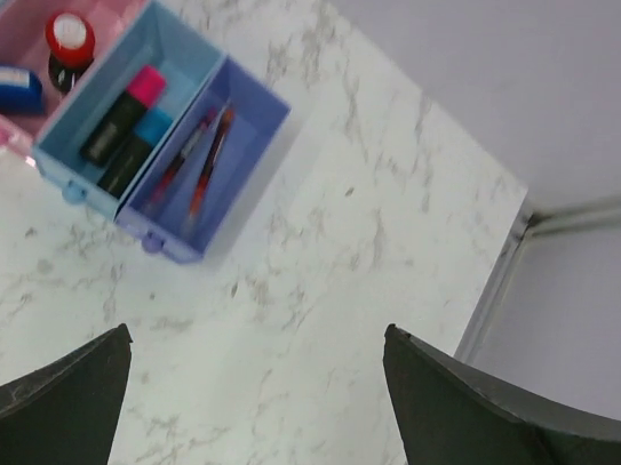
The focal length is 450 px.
**Question:** Distance from the jaw tips to the pink bin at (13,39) along the approach axis? In centimeters, please. No need to be exact. Say it as you would aloud.
**Answer:** thirty centimetres

**Question:** Is the target, the pink bin, left or right of where the fingers are?
**Answer:** left

**Question:** Tell me which way, left or right, the TCP should go for the white label at (69,27).
**Answer:** left

